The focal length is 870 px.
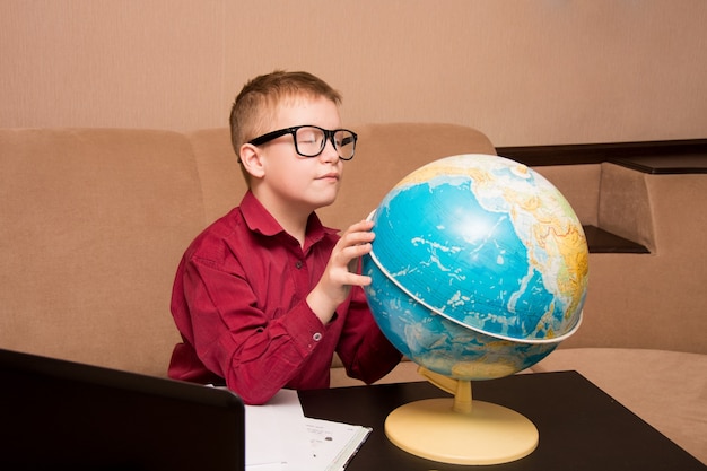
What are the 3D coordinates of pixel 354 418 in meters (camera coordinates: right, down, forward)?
(0.00, 0.34, 1.64)

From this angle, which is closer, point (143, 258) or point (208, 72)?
point (143, 258)

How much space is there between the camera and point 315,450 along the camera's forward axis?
4.88 ft

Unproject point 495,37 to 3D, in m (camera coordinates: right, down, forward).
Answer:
(0.57, -0.79, 3.50)

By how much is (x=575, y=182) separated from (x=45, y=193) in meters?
2.09

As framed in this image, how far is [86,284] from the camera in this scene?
2.46 m

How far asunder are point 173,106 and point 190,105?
2.4 inches

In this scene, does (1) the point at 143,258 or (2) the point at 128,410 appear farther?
(1) the point at 143,258

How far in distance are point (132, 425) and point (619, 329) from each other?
2.56m

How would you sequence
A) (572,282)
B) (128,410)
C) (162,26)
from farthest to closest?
(162,26)
(572,282)
(128,410)

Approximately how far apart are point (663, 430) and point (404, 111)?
63.4 inches

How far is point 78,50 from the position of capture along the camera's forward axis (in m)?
2.95

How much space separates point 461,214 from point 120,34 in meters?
1.96

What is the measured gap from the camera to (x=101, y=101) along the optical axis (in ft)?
9.86

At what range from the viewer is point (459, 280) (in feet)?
4.54

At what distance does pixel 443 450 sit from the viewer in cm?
148

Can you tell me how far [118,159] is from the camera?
259 cm

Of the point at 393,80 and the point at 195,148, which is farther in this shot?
the point at 393,80

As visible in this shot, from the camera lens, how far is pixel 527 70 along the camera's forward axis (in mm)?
3570

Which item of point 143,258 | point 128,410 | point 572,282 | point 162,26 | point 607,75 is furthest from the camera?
point 607,75

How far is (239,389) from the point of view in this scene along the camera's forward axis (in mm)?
1710

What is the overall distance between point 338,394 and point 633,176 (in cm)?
202

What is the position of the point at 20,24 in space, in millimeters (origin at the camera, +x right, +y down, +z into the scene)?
(-1090, -692, 2865)
